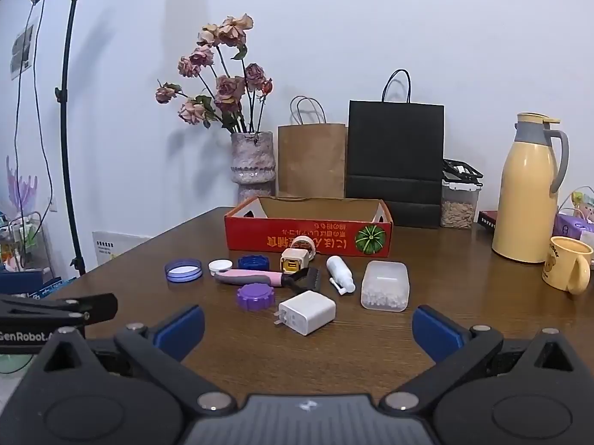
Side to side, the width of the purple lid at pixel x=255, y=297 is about five centimetres.
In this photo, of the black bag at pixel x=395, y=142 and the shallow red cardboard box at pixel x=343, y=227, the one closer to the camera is the shallow red cardboard box.
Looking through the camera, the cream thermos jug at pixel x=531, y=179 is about fifty-three centimetres away.
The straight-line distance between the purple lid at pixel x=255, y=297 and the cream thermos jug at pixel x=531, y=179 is fifty-seven centimetres.
